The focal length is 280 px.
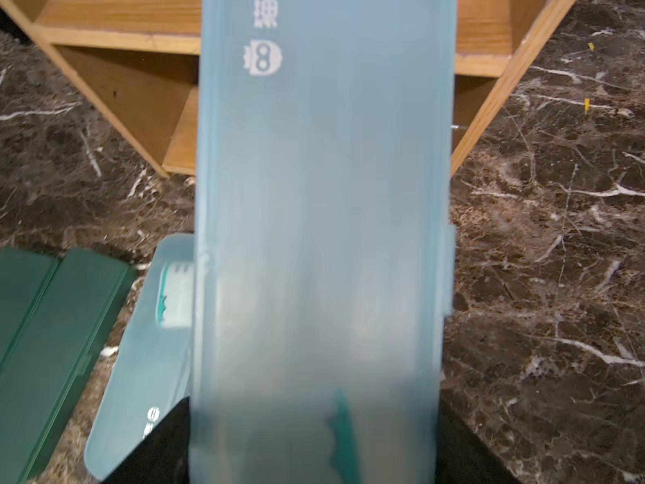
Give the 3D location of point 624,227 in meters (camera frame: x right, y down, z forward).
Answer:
(0.299, -0.013, 0.292)

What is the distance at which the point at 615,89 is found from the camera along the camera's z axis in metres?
0.35

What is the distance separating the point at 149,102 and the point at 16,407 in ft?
0.97

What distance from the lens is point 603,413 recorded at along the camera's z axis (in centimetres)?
24.1

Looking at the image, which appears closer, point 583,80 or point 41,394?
point 41,394

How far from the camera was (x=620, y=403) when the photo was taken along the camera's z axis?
0.797ft

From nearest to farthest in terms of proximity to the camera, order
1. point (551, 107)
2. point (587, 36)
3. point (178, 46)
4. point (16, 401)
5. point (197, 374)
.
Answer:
1. point (197, 374)
2. point (178, 46)
3. point (16, 401)
4. point (551, 107)
5. point (587, 36)

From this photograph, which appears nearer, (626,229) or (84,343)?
(84,343)

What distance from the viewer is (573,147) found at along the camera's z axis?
32.5 centimetres

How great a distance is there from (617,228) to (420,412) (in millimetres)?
352

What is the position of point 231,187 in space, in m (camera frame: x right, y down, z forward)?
(-0.025, -0.014, 0.073)

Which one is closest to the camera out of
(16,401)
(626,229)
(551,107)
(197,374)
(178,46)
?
(197,374)

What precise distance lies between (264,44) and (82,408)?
1.134 ft

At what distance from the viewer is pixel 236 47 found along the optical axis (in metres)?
0.07

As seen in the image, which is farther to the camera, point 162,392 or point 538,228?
point 538,228

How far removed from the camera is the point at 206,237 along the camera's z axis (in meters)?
0.07

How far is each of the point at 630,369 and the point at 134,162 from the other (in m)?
0.55

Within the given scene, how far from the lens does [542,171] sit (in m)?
0.32

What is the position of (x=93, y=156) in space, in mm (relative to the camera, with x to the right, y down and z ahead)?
(-304, -106, 347)

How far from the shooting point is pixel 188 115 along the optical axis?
0.33 meters

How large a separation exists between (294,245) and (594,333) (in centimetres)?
32.4

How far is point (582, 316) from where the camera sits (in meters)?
0.27

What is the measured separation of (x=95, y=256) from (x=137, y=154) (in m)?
0.14
